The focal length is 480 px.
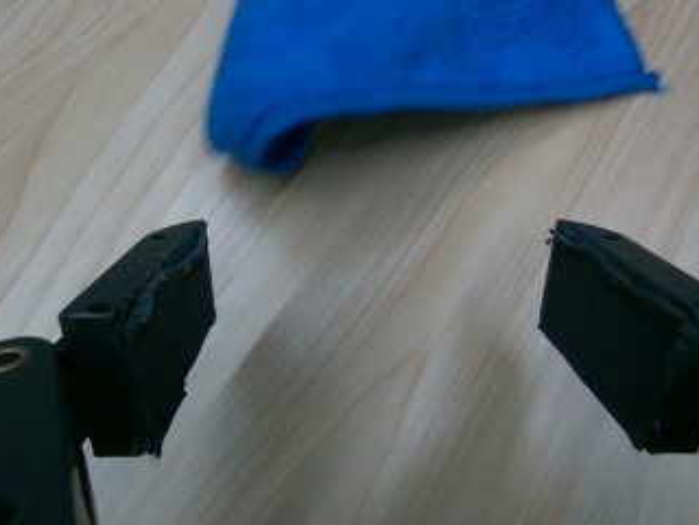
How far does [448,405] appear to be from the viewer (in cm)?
10.9

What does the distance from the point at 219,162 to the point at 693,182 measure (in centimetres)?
13.4

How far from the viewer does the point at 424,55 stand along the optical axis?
14.4cm

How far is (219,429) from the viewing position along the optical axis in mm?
108

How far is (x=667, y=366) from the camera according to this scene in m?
0.069

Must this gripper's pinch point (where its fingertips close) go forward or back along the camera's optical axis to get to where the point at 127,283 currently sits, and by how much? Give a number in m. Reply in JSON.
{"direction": "back", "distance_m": 0.034}

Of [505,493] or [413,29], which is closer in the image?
[505,493]

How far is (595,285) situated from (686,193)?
73mm

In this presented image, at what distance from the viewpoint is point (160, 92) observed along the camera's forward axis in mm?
148

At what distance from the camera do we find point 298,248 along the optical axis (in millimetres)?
126

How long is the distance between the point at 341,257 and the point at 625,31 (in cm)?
12.1

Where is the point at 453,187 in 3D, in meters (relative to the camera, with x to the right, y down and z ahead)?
(0.029, -0.021, 0.133)

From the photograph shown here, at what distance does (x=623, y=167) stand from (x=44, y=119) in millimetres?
173

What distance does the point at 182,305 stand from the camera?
0.085 metres

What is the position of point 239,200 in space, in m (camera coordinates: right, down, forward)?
(-0.031, -0.017, 0.132)

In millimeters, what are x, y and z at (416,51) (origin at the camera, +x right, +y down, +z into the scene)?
(20, -64, 144)

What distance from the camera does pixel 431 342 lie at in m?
0.115

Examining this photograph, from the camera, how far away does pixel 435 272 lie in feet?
0.402

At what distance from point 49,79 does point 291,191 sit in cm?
9.2

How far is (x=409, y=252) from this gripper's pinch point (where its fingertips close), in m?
0.021

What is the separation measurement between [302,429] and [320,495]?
0.014m

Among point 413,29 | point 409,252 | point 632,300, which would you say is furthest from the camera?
point 413,29

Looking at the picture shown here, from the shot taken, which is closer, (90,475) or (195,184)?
(90,475)

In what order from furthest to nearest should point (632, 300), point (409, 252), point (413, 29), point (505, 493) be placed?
point (413, 29) > point (409, 252) > point (505, 493) > point (632, 300)

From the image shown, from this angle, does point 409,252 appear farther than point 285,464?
Yes

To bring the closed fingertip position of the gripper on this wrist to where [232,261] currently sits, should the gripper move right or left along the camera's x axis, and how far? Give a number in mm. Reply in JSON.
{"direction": "left", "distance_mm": 35}

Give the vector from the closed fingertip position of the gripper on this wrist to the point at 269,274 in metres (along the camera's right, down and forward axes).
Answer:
(-0.025, 0.008, 0.015)
